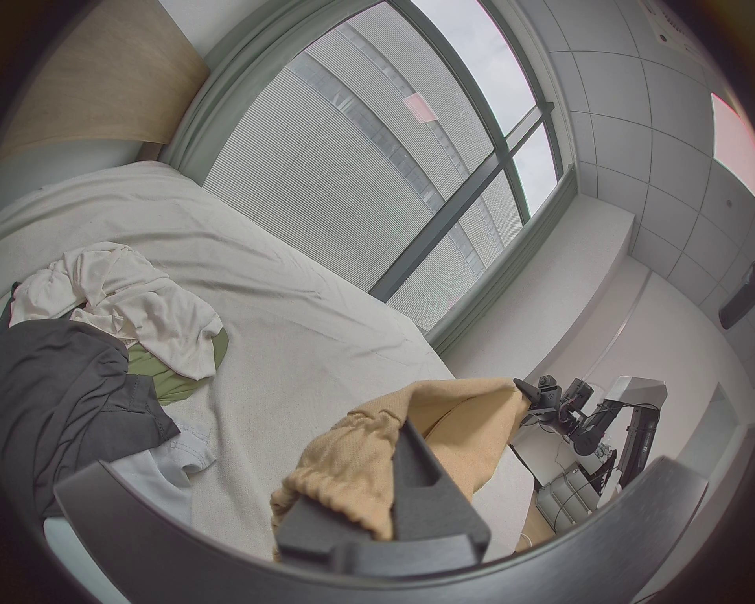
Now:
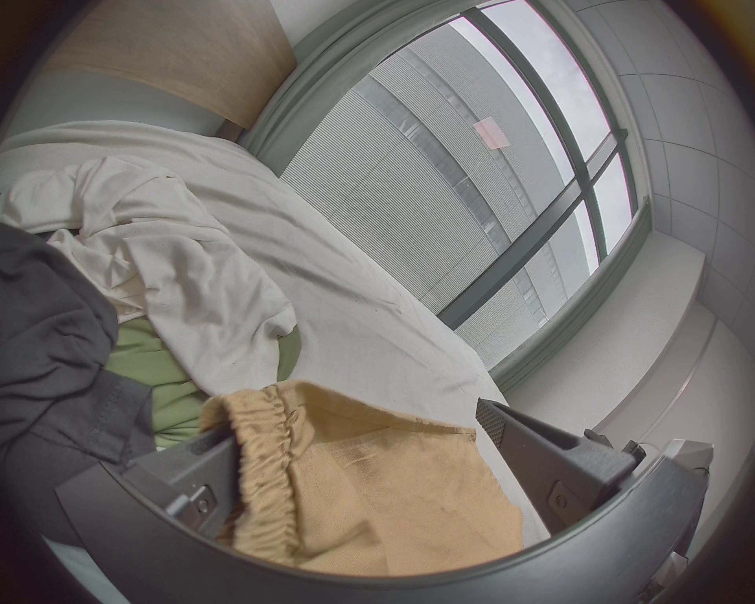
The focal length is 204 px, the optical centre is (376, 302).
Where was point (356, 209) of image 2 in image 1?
[278, 205]
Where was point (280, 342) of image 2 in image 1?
[213, 340]
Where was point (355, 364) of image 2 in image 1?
[269, 346]
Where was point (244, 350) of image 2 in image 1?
[194, 348]
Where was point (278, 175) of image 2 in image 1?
[201, 183]
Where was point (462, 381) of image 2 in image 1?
[379, 347]
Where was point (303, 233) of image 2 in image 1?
[225, 246]
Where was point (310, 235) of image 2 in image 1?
[232, 246]
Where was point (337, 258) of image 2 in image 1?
[258, 262]
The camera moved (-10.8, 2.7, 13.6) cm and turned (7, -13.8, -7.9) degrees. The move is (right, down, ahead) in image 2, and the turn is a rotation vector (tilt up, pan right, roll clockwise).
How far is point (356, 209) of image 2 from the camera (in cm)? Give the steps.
In image 1: (278, 205)
Lens distortion: too large to triangulate
Depth ≈ 100.0 cm
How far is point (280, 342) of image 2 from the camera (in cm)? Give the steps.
In image 1: (213, 340)
Lens distortion: too large to triangulate
Depth ≈ 18.8 cm
